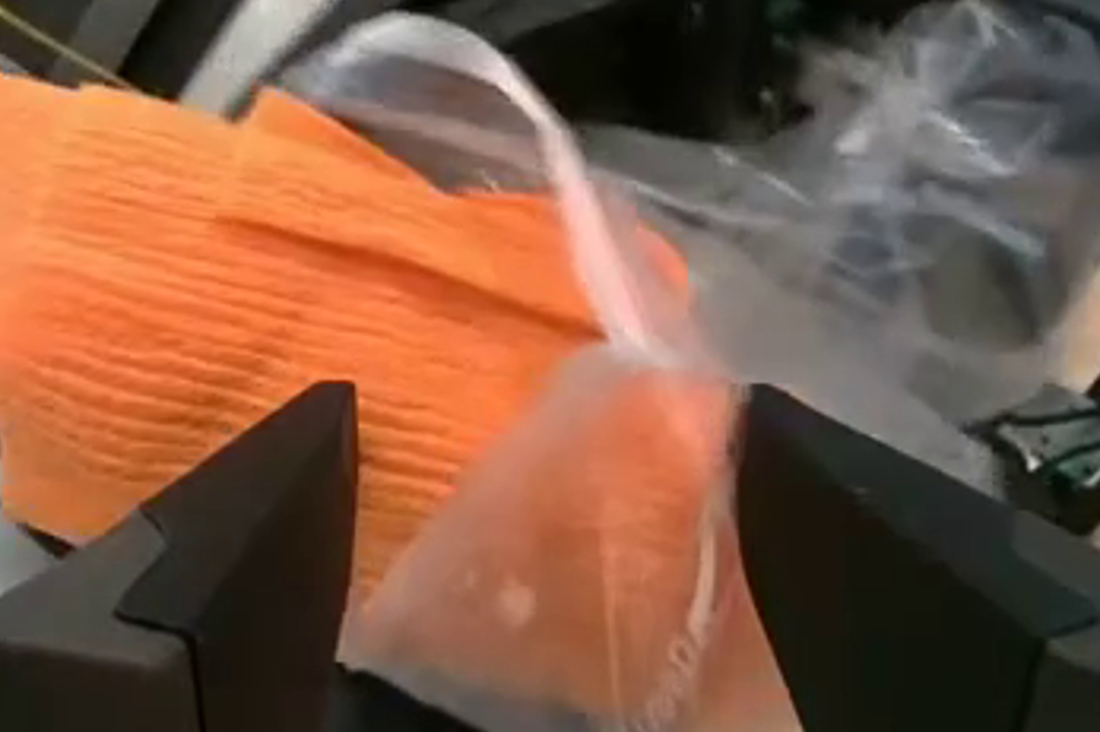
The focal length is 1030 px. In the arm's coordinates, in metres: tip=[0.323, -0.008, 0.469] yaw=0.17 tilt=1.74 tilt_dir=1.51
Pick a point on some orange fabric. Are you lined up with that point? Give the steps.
Orange fabric: pixel (134, 261)
Where the gripper would land, going straight down: (586, 449)
Offset right in the picture ≈ -0.015 m
Offset up in the picture ≈ 0.013 m
Picture right, in the arm's axes = (cos(yaw), sin(yaw)) = (cos(0.17), sin(0.17)) = (0.986, 0.169)
Picture up, in the arm's axes = (-sin(yaw), cos(yaw)) = (-0.169, 0.986)
Move = offset right × picture right + offset up × picture up = -0.015 × (0.986, 0.169) + 0.013 × (-0.169, 0.986) = (-0.017, 0.010) m
Goal = tip + move = (0.323, -0.008) + (-0.017, 0.010) = (0.306, 0.002) m
Distance to move = √((-0.017)² + 0.010²) = 0.01972 m
Lined up (within 0.02 m)? 0.01972 < 0.02, so yes
